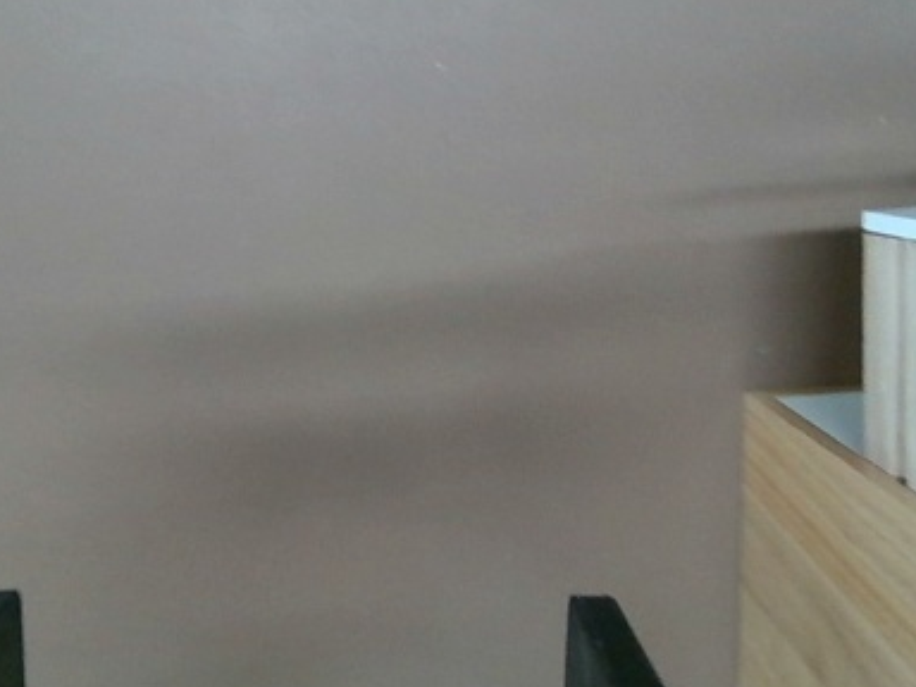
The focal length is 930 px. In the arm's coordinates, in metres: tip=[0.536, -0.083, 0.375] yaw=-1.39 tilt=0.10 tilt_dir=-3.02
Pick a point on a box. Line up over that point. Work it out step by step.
Box: at (886, 640)
Going straight down, the gripper lands at: (341, 247)
Error right in the picture ≈ 0.240 m
Error up in the picture ≈ -0.153 m
Picture right, in the arm's axes = (cos(yaw), sin(yaw)) = (cos(-1.39), sin(-1.39)) = (0.180, -0.984)
Picture up, in the arm's axes = (-sin(yaw), cos(yaw)) = (0.984, 0.180)
Move = error right × picture right + error up × picture up = 0.240 × (0.180, -0.984) + (-0.153) × (0.984, 0.180) = (-0.107, -0.264) m
New position = tip + move = (0.536, -0.083) + (-0.107, -0.264) = (0.429, -0.347) m
Length of the move = √((-0.107)² + (-0.264)²) = 0.285 m
Lined up already (within 0.02 m)? 0.285 ≥ 0.02, so no
